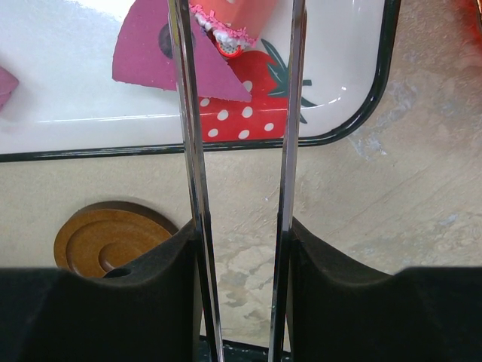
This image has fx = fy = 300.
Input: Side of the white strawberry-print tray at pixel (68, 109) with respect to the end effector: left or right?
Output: Left, that's it.
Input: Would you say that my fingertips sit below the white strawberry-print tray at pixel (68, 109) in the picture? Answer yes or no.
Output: Yes.
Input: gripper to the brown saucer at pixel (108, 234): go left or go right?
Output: Left, no doubt.
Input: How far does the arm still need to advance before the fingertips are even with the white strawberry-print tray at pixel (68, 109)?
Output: Still 7.9 cm.
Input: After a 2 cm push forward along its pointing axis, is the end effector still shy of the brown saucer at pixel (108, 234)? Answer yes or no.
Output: Yes
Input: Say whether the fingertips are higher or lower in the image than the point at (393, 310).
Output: In the image, the fingertips appear higher than the point at (393, 310).
